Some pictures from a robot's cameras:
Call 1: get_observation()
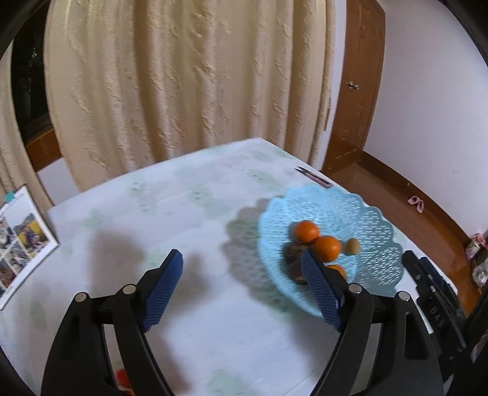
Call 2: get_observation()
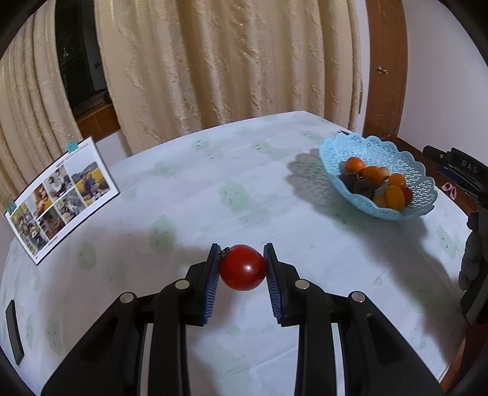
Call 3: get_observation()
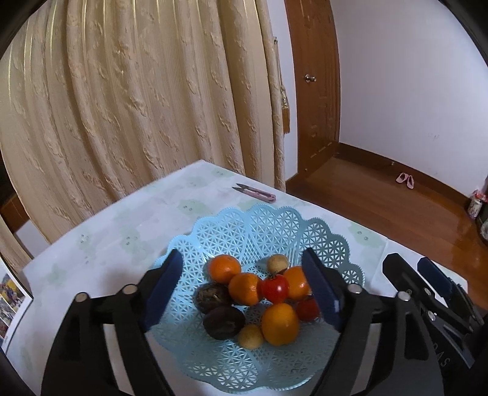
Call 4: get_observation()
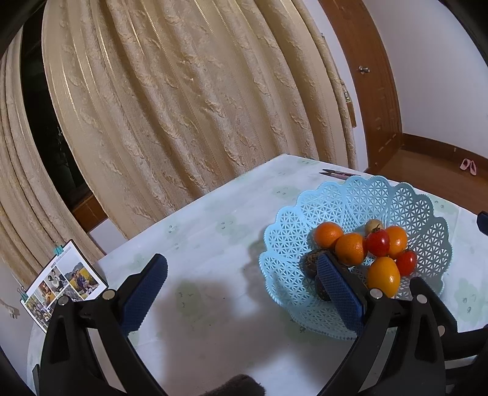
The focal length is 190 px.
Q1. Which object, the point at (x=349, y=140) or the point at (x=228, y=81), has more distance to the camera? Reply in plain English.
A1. The point at (x=349, y=140) lies farther out.

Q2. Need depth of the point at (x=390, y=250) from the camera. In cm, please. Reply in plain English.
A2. 14.7cm or so.

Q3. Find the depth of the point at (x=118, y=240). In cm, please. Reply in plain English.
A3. Roughly 66.9cm from the viewpoint.

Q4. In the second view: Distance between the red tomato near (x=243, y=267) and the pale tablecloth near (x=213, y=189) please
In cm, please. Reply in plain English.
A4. Estimated: 21.6cm.

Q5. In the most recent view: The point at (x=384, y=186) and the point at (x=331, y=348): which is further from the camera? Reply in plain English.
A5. The point at (x=384, y=186) sits farther back.

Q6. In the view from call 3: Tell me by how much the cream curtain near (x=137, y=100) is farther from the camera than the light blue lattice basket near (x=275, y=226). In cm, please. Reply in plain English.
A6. The cream curtain near (x=137, y=100) sits 19.5cm further back.

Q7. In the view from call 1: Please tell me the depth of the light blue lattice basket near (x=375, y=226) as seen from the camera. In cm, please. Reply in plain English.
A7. Roughly 24.1cm.

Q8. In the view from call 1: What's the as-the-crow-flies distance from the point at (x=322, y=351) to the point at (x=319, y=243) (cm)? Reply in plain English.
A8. approx 13.9cm

